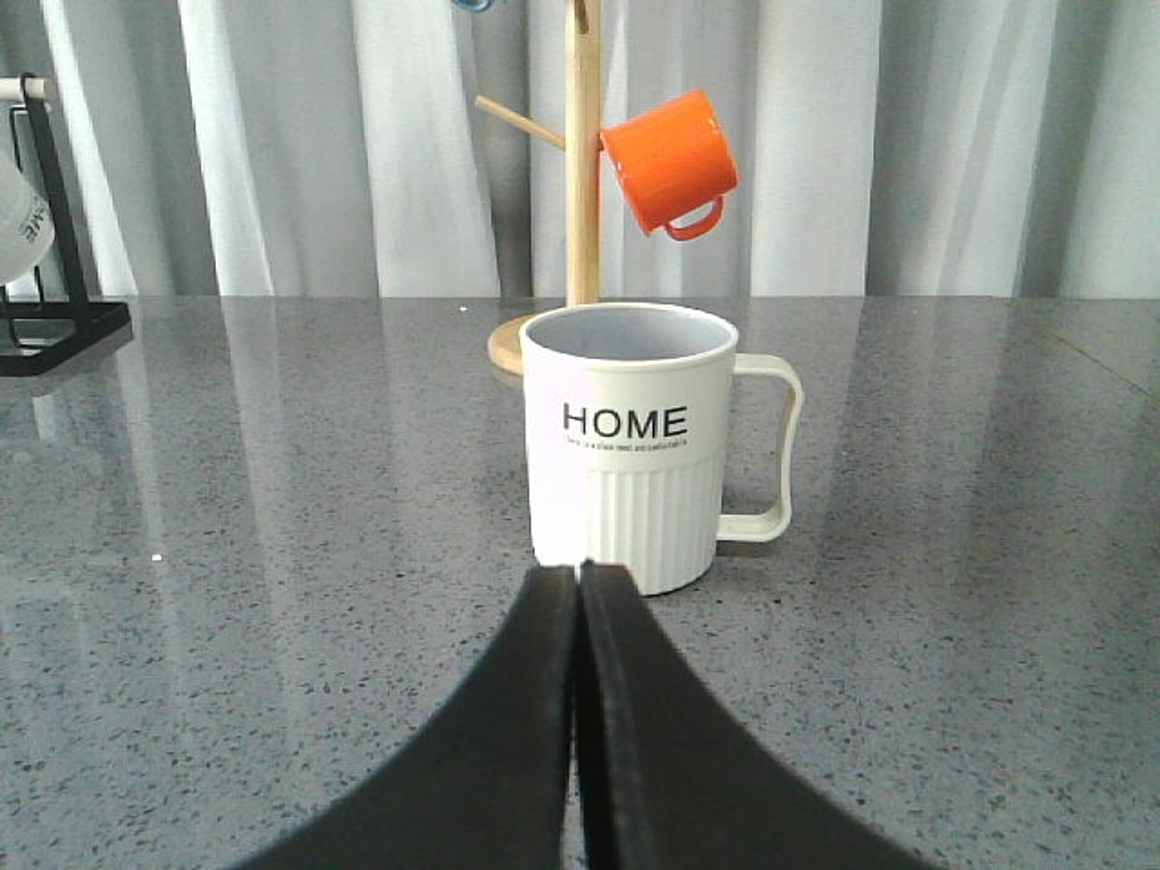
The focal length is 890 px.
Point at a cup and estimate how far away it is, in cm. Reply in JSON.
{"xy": [626, 379], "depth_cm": 30.1}
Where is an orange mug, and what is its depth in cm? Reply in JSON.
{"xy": [671, 154], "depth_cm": 53.5}
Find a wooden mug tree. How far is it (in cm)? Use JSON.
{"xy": [582, 176], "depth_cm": 56.2}
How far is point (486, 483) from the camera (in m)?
0.431
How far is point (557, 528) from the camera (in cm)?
33.5
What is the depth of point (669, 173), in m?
0.537
